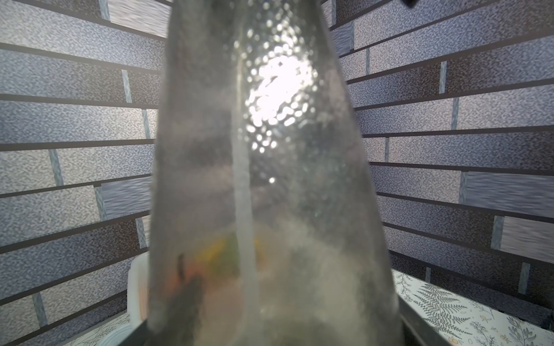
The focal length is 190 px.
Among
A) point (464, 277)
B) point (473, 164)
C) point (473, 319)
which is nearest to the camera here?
point (473, 319)

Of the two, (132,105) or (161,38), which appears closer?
(132,105)

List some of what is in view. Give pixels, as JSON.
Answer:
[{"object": "pale dip tube", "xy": [244, 195]}]

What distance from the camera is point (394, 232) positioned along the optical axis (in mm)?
614

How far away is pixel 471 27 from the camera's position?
1.441 feet

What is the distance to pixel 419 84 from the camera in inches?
20.52

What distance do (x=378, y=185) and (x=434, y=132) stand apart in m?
0.20

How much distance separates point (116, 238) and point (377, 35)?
0.88 metres

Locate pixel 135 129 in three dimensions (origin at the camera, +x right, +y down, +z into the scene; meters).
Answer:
(-0.369, -0.101, 0.496)

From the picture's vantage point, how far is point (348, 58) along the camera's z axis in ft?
2.13

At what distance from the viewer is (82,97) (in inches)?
16.71

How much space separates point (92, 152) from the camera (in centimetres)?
44.1

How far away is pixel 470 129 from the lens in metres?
0.46

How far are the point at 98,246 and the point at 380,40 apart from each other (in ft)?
2.96

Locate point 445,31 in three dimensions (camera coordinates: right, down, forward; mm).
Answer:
(399, -319, 470)

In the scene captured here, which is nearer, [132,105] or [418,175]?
[132,105]

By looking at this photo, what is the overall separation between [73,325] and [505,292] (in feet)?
3.27

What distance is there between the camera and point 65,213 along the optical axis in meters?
0.42
